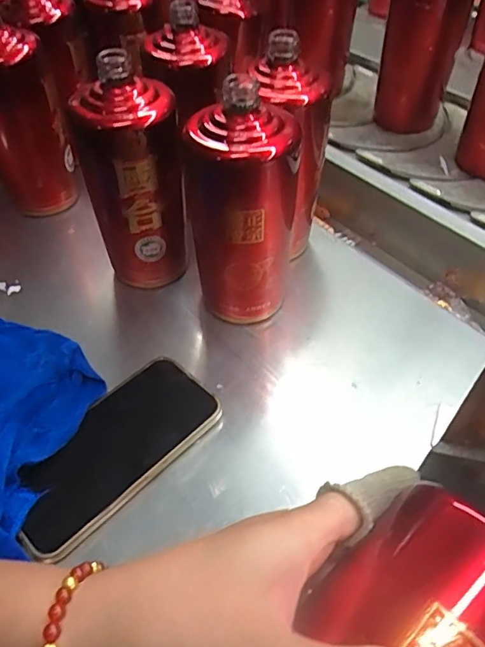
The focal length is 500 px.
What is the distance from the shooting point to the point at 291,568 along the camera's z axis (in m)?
0.190

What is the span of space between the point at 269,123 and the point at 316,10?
319mm

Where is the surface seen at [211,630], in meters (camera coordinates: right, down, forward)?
(-0.010, 0.103, 0.168)

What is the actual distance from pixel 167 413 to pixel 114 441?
1.68 inches

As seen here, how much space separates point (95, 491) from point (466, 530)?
0.766 ft

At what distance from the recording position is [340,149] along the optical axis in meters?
0.567

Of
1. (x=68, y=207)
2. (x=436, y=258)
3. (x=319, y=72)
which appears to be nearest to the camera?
(x=319, y=72)

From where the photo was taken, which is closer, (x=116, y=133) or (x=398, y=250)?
(x=116, y=133)

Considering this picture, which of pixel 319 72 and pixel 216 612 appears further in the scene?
pixel 319 72

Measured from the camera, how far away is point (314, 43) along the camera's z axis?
1.915 feet

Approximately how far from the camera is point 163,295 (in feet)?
1.608

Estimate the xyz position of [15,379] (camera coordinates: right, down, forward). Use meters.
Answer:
(-0.179, 0.044, 0.396)

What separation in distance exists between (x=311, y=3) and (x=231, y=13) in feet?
0.401

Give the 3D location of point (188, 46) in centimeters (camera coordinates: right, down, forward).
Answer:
(-4.7, -23.9, 43.3)

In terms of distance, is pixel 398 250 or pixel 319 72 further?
pixel 398 250

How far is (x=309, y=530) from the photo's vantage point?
0.202 metres

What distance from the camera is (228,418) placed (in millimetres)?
397

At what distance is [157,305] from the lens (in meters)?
0.483

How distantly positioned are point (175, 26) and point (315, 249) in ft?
0.777

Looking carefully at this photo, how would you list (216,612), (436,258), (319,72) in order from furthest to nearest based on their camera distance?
(436,258), (319,72), (216,612)

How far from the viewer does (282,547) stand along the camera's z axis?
19.4 cm

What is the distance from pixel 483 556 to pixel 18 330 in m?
0.376

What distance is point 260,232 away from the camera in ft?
1.219
